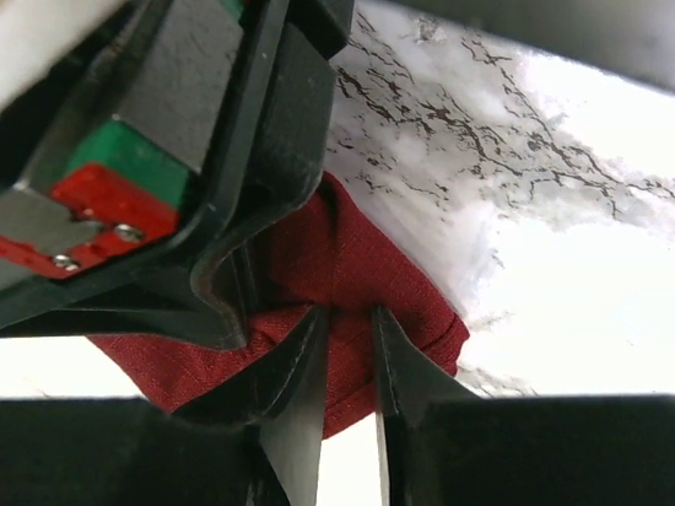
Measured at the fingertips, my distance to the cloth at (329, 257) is 2.0 cm.
